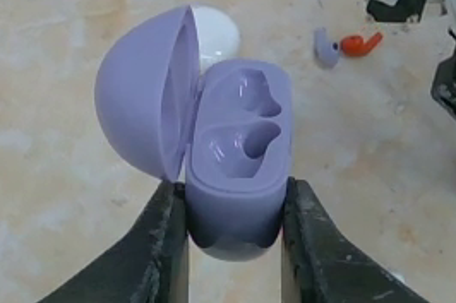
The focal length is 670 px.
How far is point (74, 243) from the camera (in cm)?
37.4
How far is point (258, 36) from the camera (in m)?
0.461
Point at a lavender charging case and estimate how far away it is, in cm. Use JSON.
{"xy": [220, 127], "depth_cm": 13.7}
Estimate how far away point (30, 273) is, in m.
0.363
